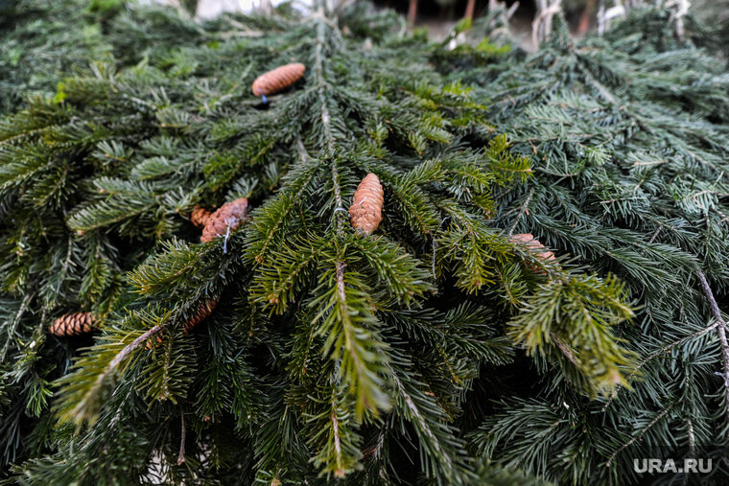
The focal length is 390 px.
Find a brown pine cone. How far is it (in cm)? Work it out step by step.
Location: (192, 319)
Opposite edges: (147, 348), (219, 299)
Size in the image = √((219 - 147)² + (348 - 299)²) = 87 px
True size ≈ 8.9 cm
Depth = focal length · true size / size in the image = 390 · 8.9 / 87 = 39.9 cm
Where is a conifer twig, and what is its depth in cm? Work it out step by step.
Location: (658, 354)
Opposite edges: (601, 409), (717, 322)
Size in the image = √((717 - 601)² + (409 - 322)²) = 145 px
True size ≈ 13.8 cm
Depth = focal length · true size / size in the image = 390 · 13.8 / 145 = 37.1 cm
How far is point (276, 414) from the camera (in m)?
0.372
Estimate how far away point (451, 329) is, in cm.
37.4
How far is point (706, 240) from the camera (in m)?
0.410
